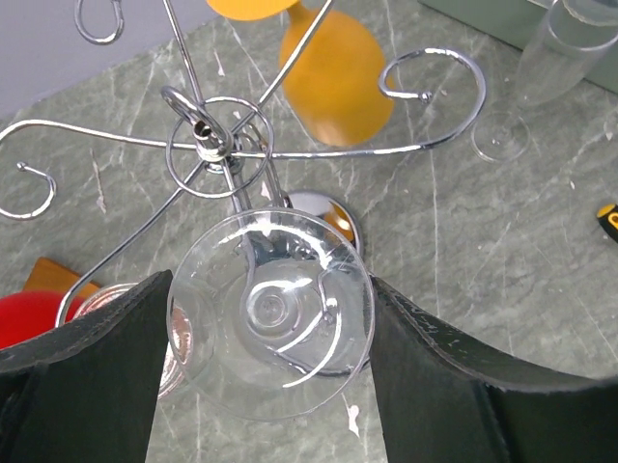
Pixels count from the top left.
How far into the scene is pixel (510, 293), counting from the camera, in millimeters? About 482 mm.
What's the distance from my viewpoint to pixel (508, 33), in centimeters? About 51.8 cm.
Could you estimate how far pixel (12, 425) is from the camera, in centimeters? About 5.8 cm.
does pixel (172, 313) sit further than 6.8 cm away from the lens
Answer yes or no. Yes.
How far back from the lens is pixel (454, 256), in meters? About 0.498 m.
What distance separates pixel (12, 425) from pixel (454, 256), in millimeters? About 490 mm.
